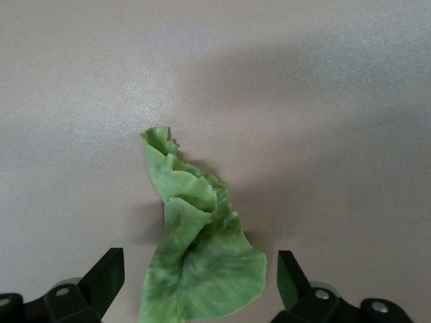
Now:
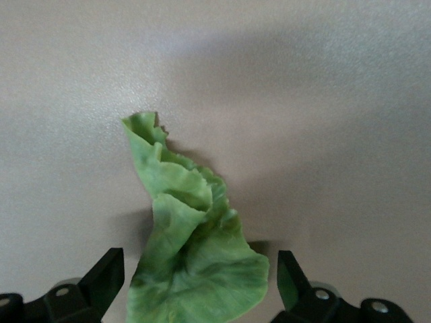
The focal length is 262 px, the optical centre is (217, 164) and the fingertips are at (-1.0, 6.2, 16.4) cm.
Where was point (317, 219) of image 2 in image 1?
[311, 219]
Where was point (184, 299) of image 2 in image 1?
[191, 292]
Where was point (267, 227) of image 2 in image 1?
[265, 227]
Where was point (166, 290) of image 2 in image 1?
[176, 283]
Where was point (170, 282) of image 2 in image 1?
[180, 276]
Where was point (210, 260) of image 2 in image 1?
[215, 256]
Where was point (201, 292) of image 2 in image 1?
[206, 286]
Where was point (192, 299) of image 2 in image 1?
[198, 293]
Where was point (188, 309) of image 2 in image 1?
[195, 302]
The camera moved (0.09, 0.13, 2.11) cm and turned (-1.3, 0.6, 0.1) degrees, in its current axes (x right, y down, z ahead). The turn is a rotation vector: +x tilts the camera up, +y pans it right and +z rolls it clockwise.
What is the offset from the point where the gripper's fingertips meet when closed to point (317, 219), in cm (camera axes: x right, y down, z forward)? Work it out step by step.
Same point in image 1: (311, 219)
Lens distortion: small
With the camera's turn undone = (311, 219) rotated by (1.3, -0.6, -0.1) degrees = (308, 212)
Disparity in x = 308 − 317 = -9 px, too small to triangulate
Estimated depth ≈ 15.1 cm
Right of the camera = (x − centre x) × depth ÷ focal length = (317 − 217) × 15.1 ÷ 262 = 5.8 cm
Down from the camera = (y − centre y) × depth ÷ focal length = (219 − 164) × 15.1 ÷ 262 = 3.2 cm
From the fingertips = (right, down, depth) − fingertips = (5.8, 3.2, 15.1) − (-1.0, 6.2, 16.4) = (6.8, -3.0, -1.3) cm
Between the fingers? no
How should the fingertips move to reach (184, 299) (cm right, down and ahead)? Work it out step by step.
Same point in image 1: (191, 292)
Lens distortion: small
With the camera's turn undone = (191, 292) rotated by (1.3, -0.6, -0.1) degrees = (189, 285)
Disparity in y = 285 − 299 = -14 px
Pixels from centre = 285 − 164 = 121 px
Depth = (focal length × move down − pixels from centre × move ahead) ÷ disparity = (262 × 0.13 − 121 × 2.11) ÷ (-14) = (34.06 − 255.31) ÷ (-14) = -221.25 ÷ (-14) = 15.8 cm
Right of the camera ≈ -2.0 cm
Down from the camera ≈ 8.3 cm
From the fingertips = (right, down, depth) − fingertips = (-2.0, 8.3, 15.8) − (-1.0, 6.2, 16.4) = (-1.0, 2.1, -0.6) cm
Between the fingers? no
